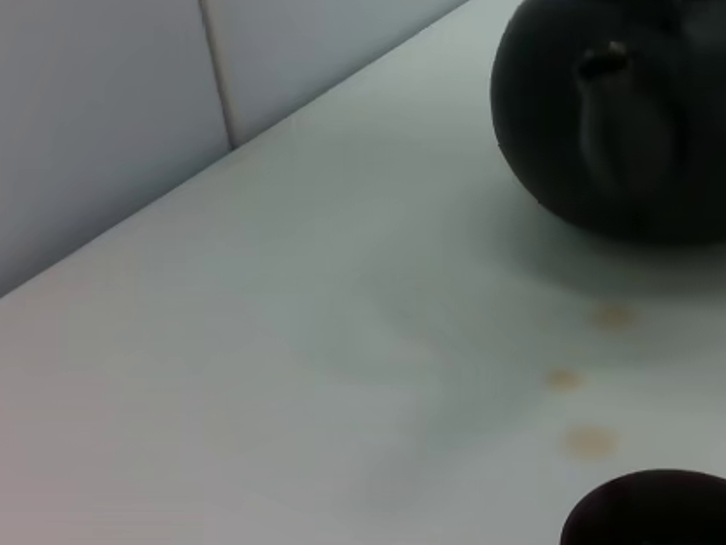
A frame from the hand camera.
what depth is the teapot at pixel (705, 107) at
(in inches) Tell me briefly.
The distance between the lens and the teapot at pixel (705, 107) is 12.4in.
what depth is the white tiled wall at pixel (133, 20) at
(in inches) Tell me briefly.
The distance between the lens and the white tiled wall at pixel (133, 20) is 17.5in.
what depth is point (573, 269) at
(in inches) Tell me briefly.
The distance between the lens and point (573, 269) is 14.8in.
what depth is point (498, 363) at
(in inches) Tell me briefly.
The distance between the lens and point (498, 363) is 13.2in.
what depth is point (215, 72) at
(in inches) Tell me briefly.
The distance between the lens and point (215, 72) is 19.3in.
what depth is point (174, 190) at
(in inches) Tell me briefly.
The distance between the lens and point (174, 190) is 18.7in.
